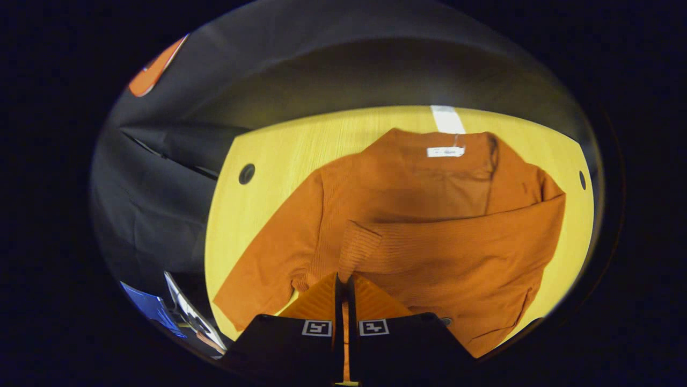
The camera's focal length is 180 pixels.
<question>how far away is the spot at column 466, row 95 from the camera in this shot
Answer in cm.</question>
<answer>18.4 cm</answer>
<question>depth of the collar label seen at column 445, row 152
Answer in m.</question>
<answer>0.213 m</answer>
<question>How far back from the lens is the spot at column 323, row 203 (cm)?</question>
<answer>24.3 cm</answer>
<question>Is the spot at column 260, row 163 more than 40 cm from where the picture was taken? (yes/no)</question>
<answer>no</answer>
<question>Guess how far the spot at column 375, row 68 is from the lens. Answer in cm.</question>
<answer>16.3 cm</answer>
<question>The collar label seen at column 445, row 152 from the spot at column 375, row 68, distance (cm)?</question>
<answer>16.7 cm</answer>
